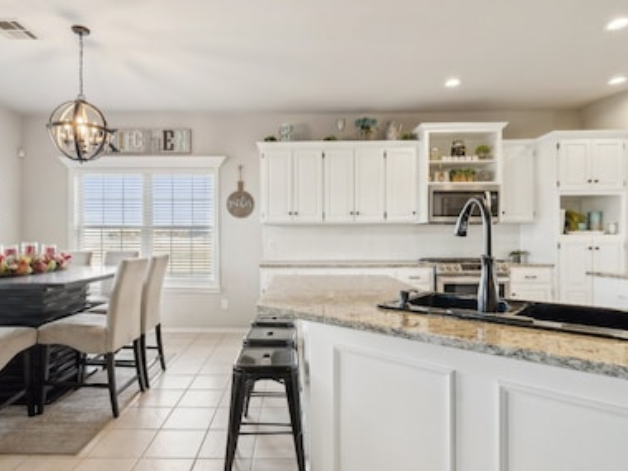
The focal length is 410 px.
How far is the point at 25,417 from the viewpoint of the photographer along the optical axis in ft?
8.45

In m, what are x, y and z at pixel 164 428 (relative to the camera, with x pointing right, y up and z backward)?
(-0.95, -1.21, -2.50)

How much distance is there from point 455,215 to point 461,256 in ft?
2.07

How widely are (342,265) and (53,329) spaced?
288 cm

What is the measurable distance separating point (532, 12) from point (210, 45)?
228 cm

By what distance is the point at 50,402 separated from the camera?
2.78 metres

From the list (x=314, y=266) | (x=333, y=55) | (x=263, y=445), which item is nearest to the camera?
(x=263, y=445)

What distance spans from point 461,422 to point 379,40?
276 cm

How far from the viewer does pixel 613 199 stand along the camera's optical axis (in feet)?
15.2

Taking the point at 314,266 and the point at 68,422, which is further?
the point at 314,266

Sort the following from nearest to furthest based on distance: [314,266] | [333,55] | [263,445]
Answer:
[263,445]
[333,55]
[314,266]

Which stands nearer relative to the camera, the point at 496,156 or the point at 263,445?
the point at 263,445

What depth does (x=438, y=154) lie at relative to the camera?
4737 millimetres

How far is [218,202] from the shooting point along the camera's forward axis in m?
4.93

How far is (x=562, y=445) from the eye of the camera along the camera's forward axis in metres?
1.18

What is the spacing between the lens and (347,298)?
6.68ft

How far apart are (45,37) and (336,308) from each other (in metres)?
2.99

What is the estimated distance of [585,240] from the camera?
4.54 meters

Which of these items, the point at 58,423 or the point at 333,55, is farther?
the point at 333,55

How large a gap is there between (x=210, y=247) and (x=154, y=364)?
1.66m

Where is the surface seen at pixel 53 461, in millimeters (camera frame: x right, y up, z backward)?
(-1416, -1222, -2109)

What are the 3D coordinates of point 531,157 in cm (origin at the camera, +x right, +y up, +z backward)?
(243, 88, -481)

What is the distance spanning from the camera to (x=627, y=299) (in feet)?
11.0
